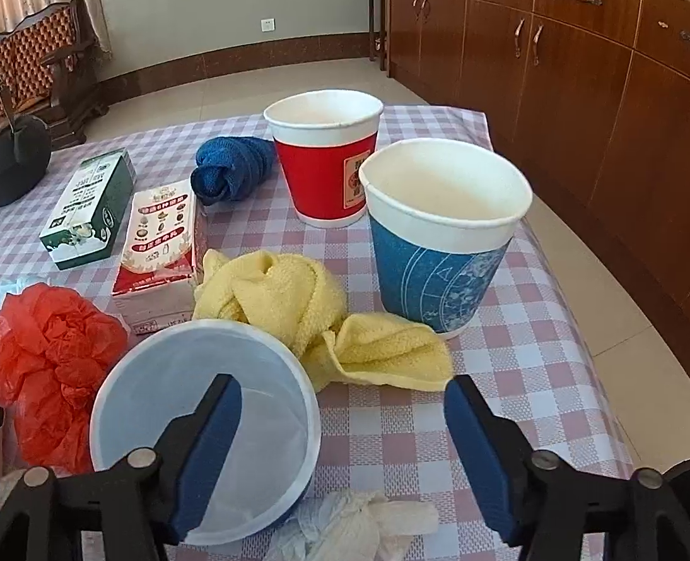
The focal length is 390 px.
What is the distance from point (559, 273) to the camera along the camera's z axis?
0.860 metres

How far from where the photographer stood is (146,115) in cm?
179.7

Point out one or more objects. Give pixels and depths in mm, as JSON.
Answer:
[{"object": "crumpled white tissue", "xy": [337, 539], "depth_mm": 101}, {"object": "blue bowl", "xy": [267, 436], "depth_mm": 162}, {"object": "blue cloth", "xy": [230, 167], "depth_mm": 245}, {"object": "blue paper cup", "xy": [438, 243], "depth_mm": 141}, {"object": "yellow cloth", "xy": [312, 318], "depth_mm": 158}, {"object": "red paper cup", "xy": [328, 154], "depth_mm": 219}]

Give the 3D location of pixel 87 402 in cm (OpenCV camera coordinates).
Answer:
(-11.8, 5.6, 14.3)

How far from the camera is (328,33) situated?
2183 mm

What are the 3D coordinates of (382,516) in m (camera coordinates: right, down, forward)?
(0.013, 0.079, 0.113)

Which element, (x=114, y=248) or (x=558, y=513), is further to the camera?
(x=114, y=248)

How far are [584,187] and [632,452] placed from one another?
0.677 m

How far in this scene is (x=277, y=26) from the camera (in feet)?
6.795

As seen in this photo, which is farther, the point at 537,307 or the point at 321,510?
the point at 537,307

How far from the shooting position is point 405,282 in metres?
0.168

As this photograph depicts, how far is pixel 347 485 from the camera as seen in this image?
0.145 meters

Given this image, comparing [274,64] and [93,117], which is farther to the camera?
[274,64]

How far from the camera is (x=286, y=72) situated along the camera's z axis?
2.145 m

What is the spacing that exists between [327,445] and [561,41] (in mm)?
1100

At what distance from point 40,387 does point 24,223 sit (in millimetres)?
304

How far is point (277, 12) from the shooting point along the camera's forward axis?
1.996 metres

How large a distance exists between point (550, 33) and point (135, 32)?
232.5 centimetres
